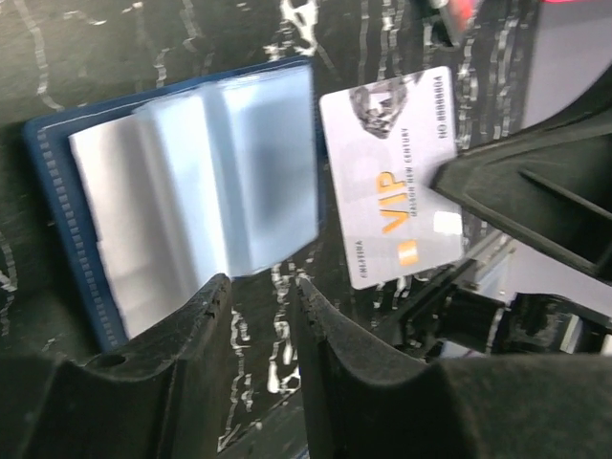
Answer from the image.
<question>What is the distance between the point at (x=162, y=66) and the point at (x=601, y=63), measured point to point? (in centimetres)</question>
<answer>about 62.3 centimetres</answer>
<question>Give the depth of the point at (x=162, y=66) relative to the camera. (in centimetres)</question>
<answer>about 16.4 centimetres</answer>
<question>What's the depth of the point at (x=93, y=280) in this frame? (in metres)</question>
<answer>about 0.141 metres</answer>
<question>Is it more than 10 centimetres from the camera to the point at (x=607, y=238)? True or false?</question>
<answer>true</answer>
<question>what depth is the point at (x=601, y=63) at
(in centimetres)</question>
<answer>about 57.6 centimetres</answer>
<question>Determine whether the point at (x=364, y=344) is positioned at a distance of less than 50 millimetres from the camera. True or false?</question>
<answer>false</answer>
